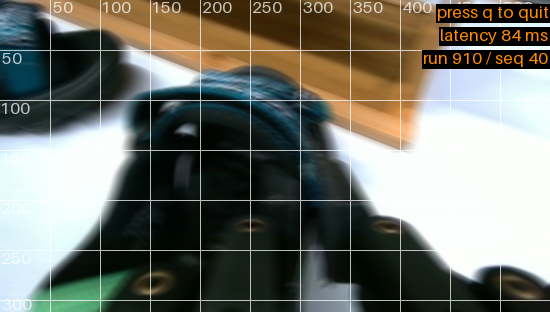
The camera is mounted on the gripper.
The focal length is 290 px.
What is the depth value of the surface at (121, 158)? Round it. I'd estimate 18 centimeters.
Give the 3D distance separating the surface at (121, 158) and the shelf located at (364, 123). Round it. Best guess: 16 centimeters.
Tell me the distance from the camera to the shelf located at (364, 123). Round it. 20 centimeters from the camera.
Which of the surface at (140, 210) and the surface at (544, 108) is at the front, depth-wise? The closer one is the surface at (140, 210).
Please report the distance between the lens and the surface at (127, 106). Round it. Maybe 21 centimeters.
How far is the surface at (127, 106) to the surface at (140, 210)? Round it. Straight line: 15 centimeters.
